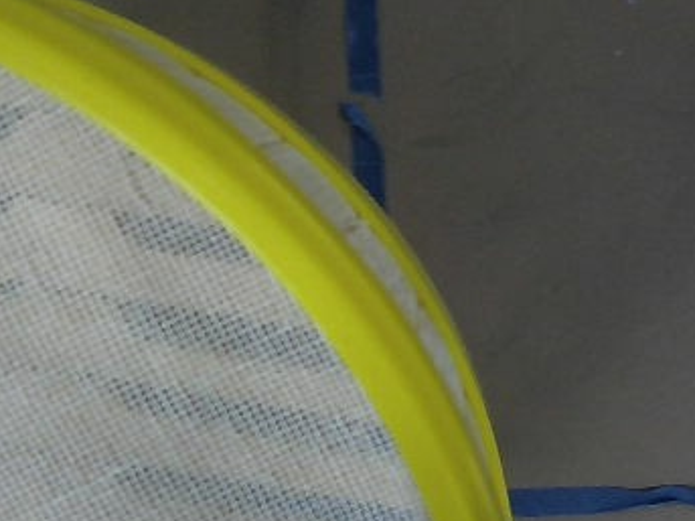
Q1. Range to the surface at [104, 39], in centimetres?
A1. 12.0 cm

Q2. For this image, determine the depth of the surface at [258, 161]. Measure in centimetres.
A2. 11.8 cm

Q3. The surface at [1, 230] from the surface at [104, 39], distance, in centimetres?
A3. 4.6 cm

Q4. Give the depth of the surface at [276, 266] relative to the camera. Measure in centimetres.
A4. 11.6 cm

